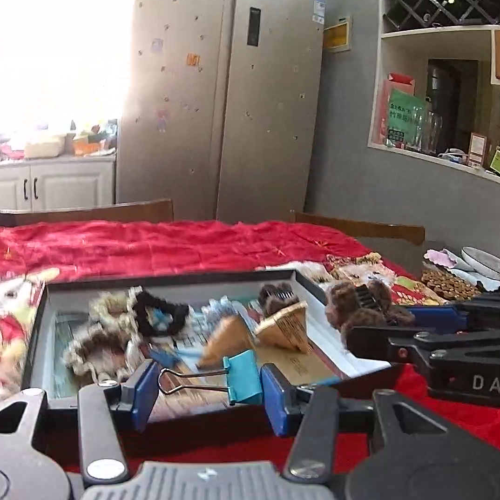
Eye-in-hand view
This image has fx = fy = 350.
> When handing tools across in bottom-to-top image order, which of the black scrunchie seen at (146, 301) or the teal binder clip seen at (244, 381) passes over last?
The black scrunchie.
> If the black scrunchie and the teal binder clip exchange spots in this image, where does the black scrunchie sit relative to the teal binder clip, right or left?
Right.
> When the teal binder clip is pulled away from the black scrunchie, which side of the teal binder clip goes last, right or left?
Left.
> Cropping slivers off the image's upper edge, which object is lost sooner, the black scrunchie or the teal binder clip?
The black scrunchie.
